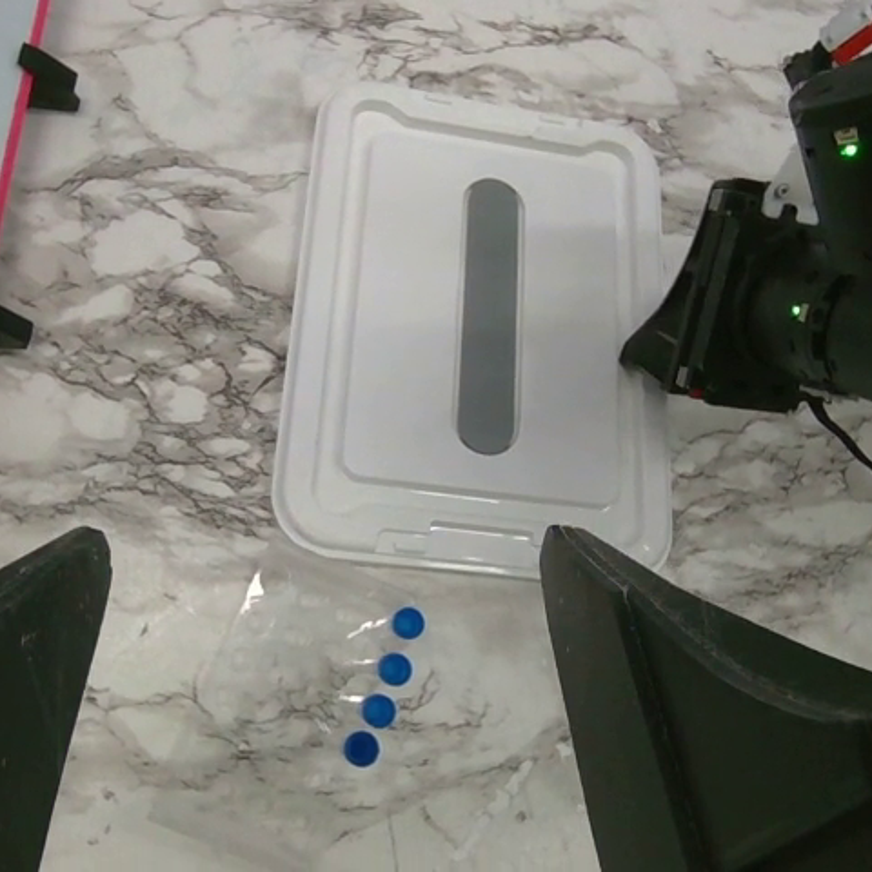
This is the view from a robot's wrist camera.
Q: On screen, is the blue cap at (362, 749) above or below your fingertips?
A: Below
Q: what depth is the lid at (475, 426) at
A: 0.434 m
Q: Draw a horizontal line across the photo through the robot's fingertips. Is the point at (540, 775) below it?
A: Yes
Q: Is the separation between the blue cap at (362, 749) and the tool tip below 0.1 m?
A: No
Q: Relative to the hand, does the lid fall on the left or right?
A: Right
